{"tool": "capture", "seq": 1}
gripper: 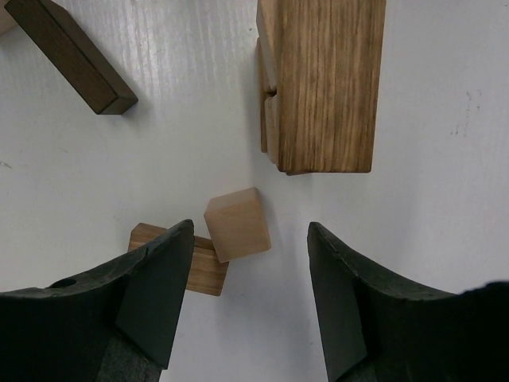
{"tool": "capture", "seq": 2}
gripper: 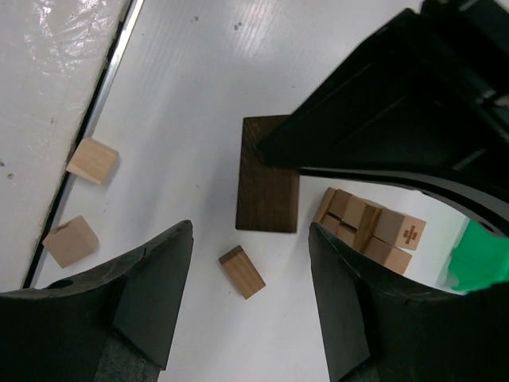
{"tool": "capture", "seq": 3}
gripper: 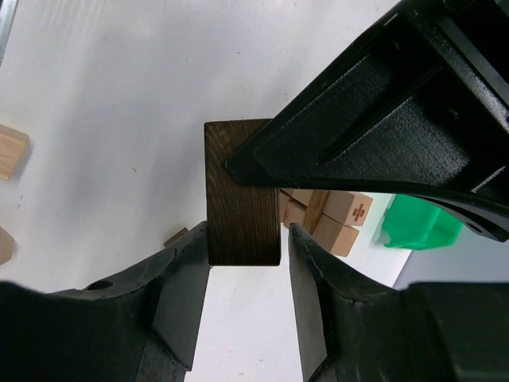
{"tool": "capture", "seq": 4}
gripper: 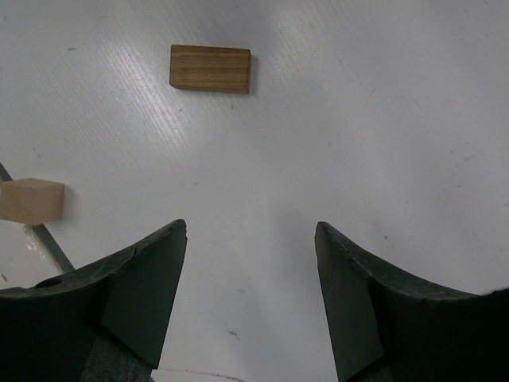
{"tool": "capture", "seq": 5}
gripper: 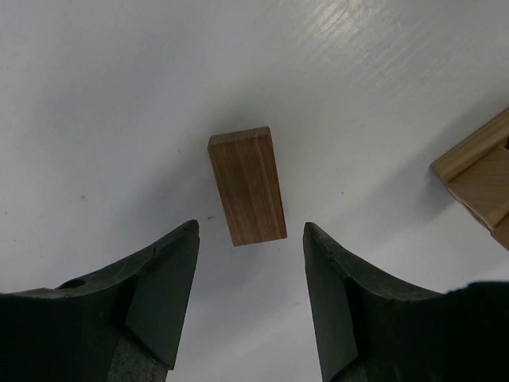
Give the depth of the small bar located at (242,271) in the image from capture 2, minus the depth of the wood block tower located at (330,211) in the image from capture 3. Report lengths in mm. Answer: 53 mm.
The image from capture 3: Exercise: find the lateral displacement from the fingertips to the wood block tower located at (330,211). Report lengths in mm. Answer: 72 mm to the right.
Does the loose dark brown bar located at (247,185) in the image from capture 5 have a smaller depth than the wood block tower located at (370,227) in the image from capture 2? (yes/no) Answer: Yes.
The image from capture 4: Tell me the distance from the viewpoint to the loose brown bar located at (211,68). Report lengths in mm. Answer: 231 mm.
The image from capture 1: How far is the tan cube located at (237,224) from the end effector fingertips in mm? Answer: 18 mm.
